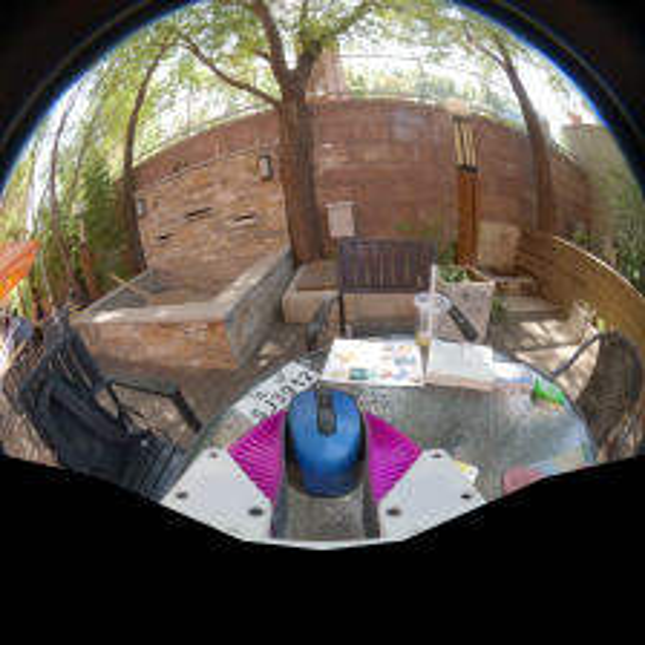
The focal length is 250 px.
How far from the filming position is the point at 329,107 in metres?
2.352

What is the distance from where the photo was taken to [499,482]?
237 millimetres

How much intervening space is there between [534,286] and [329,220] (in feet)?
9.330

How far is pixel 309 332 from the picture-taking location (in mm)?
819

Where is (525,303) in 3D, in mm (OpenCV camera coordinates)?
(2383, -211, 2230)

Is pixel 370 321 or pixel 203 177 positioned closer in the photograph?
pixel 370 321

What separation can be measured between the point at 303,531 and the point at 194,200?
3759mm

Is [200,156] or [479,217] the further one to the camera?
[200,156]

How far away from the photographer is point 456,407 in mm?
391

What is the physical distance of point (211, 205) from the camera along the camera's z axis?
293.2cm

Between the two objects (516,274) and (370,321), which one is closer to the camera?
(370,321)

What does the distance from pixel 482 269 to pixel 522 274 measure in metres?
0.688

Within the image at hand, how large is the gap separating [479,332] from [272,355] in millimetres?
1614

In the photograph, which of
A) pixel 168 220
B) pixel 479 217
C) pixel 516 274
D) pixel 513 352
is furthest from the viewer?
pixel 168 220

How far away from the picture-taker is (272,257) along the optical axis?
8.972ft

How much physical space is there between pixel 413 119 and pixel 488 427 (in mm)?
3550

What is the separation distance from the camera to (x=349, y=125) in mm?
2464

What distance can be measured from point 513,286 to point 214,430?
331.3cm

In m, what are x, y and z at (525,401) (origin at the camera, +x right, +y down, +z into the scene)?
(0.402, 0.159, 0.354)

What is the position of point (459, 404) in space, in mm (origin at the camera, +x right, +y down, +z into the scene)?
(250, 152, 396)

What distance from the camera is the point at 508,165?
2285 mm

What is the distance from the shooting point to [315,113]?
7.921 ft

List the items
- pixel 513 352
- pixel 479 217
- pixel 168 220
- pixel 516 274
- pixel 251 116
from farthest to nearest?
pixel 168 220 > pixel 516 274 > pixel 251 116 > pixel 479 217 > pixel 513 352
